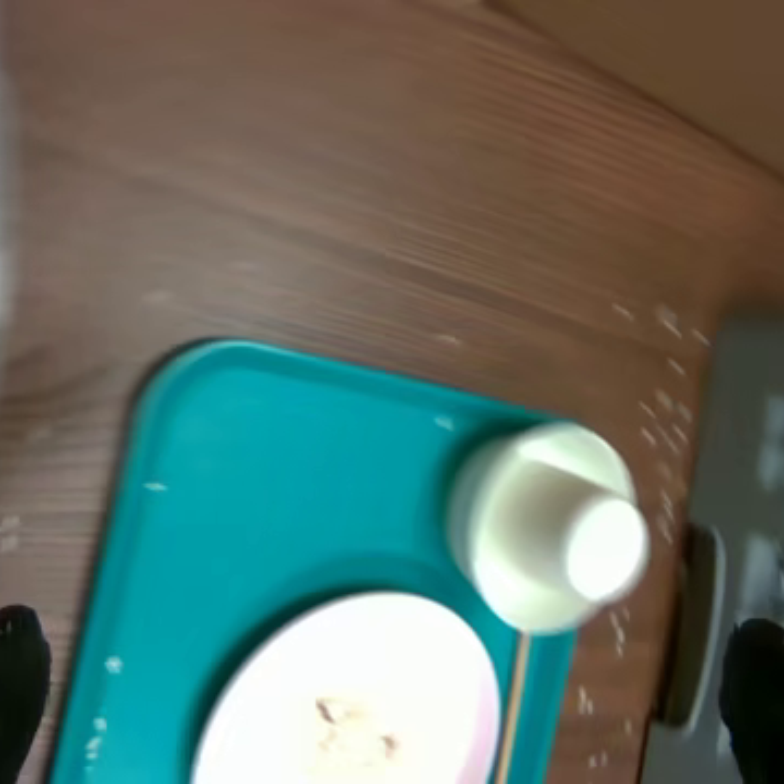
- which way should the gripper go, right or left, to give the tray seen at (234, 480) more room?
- right
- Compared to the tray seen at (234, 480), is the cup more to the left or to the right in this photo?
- right
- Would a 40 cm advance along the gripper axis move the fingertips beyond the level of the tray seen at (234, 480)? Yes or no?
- yes
